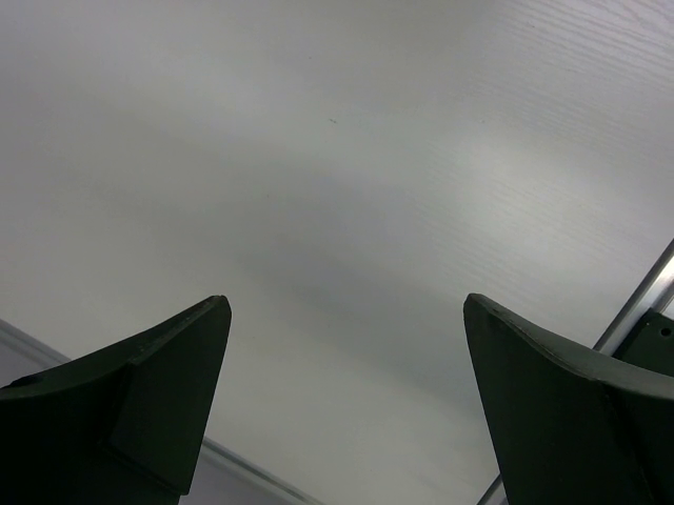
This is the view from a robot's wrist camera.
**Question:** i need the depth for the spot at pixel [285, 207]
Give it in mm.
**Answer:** 360 millimeters

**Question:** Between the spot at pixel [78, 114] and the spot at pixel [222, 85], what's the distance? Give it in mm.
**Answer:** 150 millimeters

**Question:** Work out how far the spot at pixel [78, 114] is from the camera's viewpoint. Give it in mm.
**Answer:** 382 millimeters

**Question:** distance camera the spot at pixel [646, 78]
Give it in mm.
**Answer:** 284 millimeters

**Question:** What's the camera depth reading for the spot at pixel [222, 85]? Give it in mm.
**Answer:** 347 millimeters

